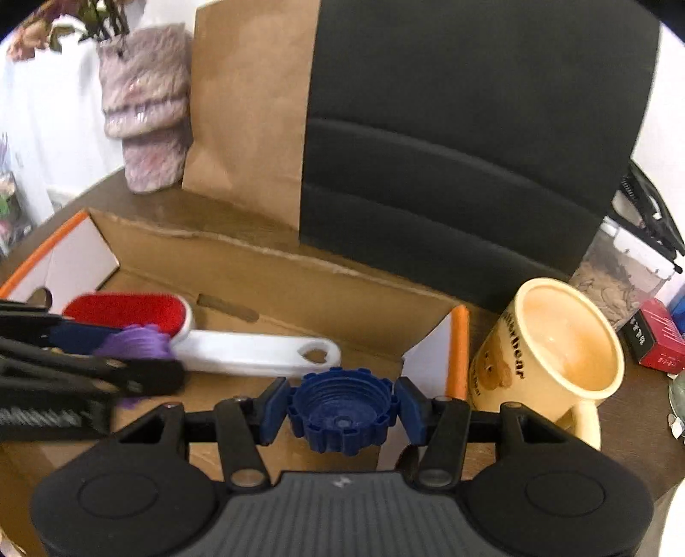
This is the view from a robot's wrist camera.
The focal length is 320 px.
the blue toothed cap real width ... 0.042 m.
